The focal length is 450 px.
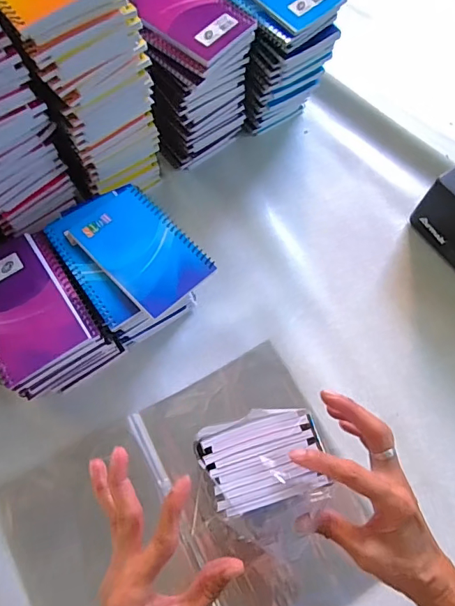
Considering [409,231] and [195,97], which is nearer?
[195,97]

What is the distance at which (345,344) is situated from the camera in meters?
0.523

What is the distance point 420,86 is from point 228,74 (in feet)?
1.210

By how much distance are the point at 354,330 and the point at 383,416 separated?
0.329 ft

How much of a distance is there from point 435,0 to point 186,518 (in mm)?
941

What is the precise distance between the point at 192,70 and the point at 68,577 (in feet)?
1.696

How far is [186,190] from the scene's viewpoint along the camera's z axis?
615 millimetres

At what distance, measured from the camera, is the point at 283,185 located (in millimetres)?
603

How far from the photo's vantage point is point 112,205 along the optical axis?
46.7cm

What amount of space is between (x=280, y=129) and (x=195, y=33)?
204mm

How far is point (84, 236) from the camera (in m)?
0.453

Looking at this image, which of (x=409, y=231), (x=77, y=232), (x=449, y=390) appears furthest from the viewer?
(x=409, y=231)

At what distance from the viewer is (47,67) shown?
35.9 cm

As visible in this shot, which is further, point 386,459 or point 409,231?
point 409,231

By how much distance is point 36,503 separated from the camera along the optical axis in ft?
1.506

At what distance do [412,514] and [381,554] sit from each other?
0.038 metres

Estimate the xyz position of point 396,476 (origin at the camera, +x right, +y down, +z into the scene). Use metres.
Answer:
(0.128, 0.132, 0.344)

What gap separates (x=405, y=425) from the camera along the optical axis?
498 millimetres

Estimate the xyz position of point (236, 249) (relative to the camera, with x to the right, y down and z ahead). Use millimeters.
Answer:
(12, -68, 564)

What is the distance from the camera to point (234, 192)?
599mm

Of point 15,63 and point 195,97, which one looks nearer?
point 15,63

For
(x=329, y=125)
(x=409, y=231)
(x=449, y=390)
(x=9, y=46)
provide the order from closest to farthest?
1. (x=9, y=46)
2. (x=449, y=390)
3. (x=409, y=231)
4. (x=329, y=125)

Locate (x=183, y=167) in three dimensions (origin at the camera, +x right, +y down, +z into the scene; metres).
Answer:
(-0.059, -0.183, 0.602)
